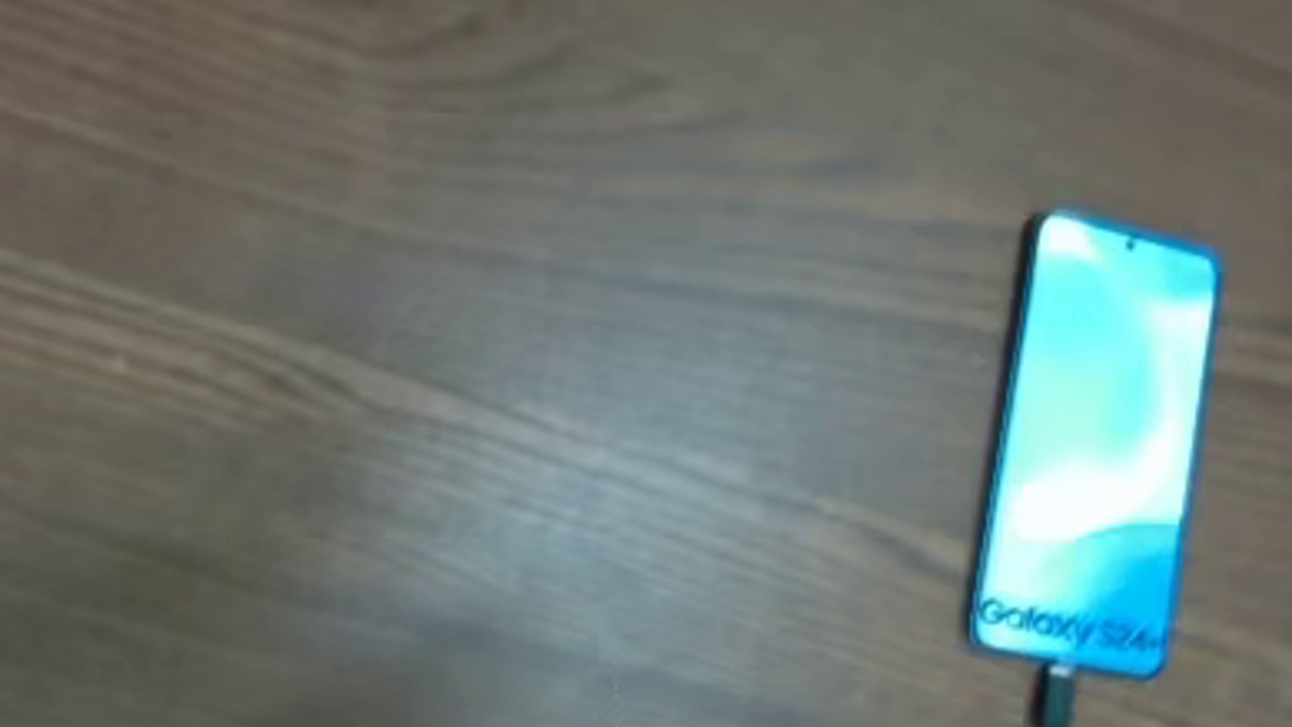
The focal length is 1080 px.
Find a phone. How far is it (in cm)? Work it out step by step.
Position in the image: (1117, 303)
Edge pixels: (1064, 662), (1131, 229)
Size in the image = sqrt((1131 - 1064)^2 + (662 - 229)^2) = 438 px
True size ≈ 15.6 cm
Distance = focal length * true size / size in the image = 1080 * 15.6 / 438 = 38.5 cm
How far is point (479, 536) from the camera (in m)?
0.346
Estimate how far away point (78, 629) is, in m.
0.323
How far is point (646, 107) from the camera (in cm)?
36.3
